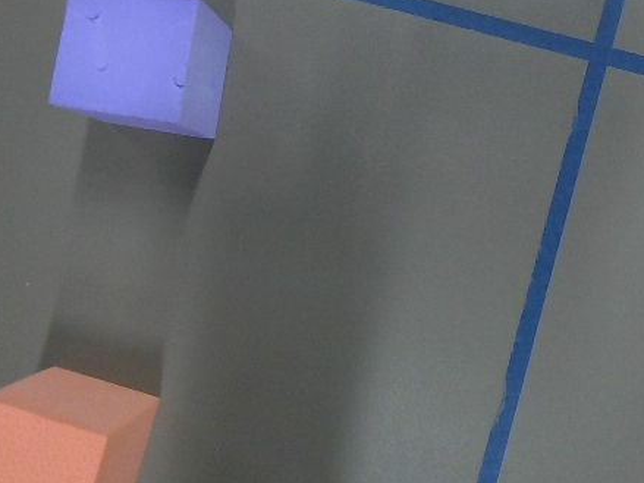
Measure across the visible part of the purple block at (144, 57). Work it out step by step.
Physical size: about 8.0 cm
Edges: (60, 43), (225, 71)
Apparent size = sqrt((225 - 60)^2 + (71 - 43)^2) = 167 px
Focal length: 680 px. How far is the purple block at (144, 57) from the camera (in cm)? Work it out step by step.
Distance = focal length * physical size / apparent size = 680 * 8.0 / 167 = 32.6 cm
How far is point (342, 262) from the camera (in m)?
0.362
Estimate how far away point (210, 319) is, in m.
0.362
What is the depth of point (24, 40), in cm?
37.1
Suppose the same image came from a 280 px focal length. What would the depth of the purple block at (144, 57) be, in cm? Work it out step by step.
Distance = focal length * physical size / apparent size = 280 * 8.0 / 167 = 13.4 cm
